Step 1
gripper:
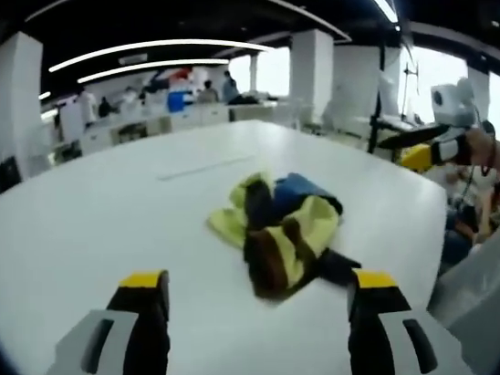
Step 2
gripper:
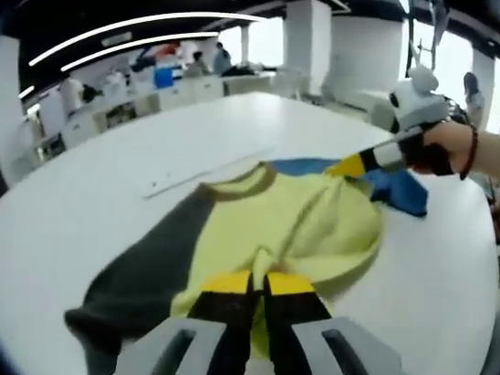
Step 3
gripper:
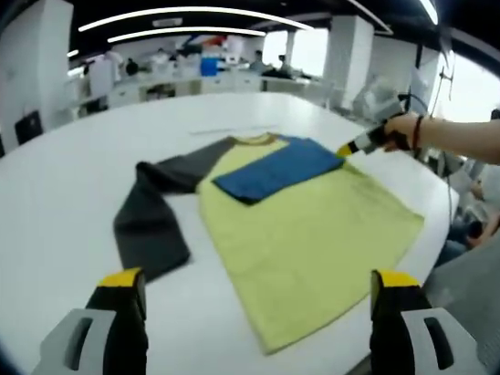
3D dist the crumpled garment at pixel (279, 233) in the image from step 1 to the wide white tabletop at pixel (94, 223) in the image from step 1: 0.354 metres
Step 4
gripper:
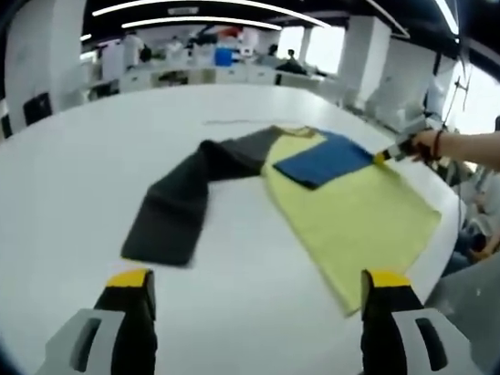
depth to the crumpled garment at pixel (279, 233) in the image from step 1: 0.213 metres
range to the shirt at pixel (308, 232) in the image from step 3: 0.246 metres
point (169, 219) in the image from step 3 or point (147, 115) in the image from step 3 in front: Point (169, 219) in the image from step 3
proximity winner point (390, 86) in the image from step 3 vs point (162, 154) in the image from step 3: Point (390, 86) in the image from step 3
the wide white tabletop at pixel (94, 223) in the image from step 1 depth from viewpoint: 0.291 metres
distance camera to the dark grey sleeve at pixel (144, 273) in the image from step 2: 0.169 metres
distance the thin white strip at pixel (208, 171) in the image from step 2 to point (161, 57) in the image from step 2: 6.270 metres
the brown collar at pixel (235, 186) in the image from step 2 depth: 0.290 metres
